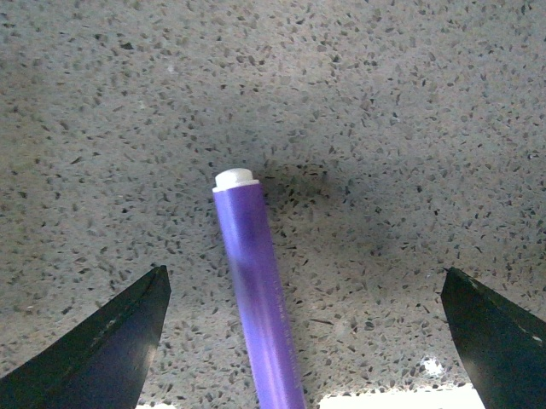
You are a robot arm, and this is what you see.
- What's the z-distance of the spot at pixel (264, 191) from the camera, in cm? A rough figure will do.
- Maybe 12 cm.
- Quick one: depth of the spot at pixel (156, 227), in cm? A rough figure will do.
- Roughly 12 cm from the viewpoint.
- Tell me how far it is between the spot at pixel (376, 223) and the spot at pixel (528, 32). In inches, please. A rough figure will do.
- My estimate is 4 in.
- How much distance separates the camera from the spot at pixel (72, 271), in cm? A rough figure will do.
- 11 cm from the camera.
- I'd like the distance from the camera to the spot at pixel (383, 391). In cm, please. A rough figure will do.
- Somewhere near 12 cm.
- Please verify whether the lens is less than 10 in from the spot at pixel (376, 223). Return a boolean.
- True
